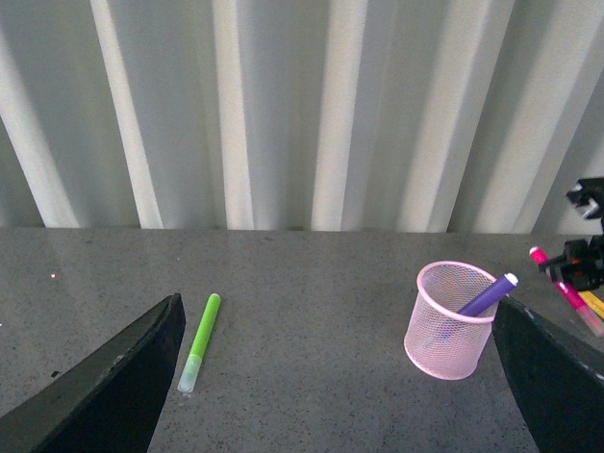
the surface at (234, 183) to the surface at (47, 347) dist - 32.9 centimeters.
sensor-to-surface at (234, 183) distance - 61.0 centimeters.
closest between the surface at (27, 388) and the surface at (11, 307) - The surface at (27, 388).
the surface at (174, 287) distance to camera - 52.2 centimeters.
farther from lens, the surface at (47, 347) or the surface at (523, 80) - The surface at (523, 80).
